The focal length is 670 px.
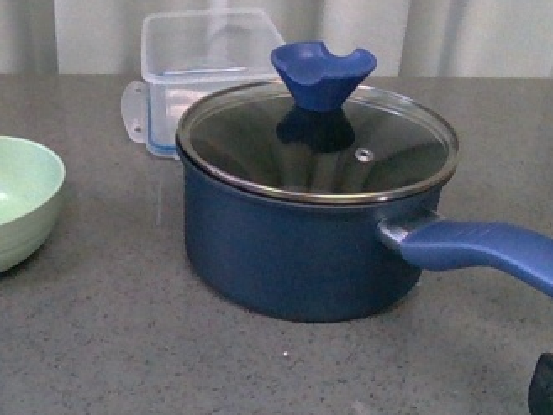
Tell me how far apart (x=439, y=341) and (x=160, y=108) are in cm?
30.1

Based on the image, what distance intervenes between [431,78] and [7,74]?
0.484 meters

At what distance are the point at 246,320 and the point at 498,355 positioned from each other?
0.143 meters

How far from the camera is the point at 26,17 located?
0.735m

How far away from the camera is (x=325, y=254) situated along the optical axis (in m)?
0.373

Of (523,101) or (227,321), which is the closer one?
(227,321)

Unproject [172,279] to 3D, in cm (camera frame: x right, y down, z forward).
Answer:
(-6.8, 4.7, 42.8)

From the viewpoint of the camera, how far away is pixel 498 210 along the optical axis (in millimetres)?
540

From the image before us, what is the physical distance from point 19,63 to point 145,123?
0.782ft

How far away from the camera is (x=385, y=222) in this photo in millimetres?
368

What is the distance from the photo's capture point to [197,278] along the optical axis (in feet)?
1.416

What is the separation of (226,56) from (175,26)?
68 mm

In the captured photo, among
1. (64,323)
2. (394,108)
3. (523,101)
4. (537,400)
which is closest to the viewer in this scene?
(537,400)

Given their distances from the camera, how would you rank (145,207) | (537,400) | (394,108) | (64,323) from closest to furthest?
(537,400)
(64,323)
(394,108)
(145,207)

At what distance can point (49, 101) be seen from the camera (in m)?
0.676

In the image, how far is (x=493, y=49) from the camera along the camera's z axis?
2.606 feet

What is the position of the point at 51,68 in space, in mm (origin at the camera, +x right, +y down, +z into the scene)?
(-267, -166, 770)

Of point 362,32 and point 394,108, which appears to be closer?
point 394,108

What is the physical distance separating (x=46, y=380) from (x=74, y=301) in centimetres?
6.7

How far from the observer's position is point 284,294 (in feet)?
1.283

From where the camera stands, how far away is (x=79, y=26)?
28.45 inches

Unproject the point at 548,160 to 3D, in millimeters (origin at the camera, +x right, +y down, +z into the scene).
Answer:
(237, -41, 624)

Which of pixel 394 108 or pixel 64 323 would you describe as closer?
pixel 64 323
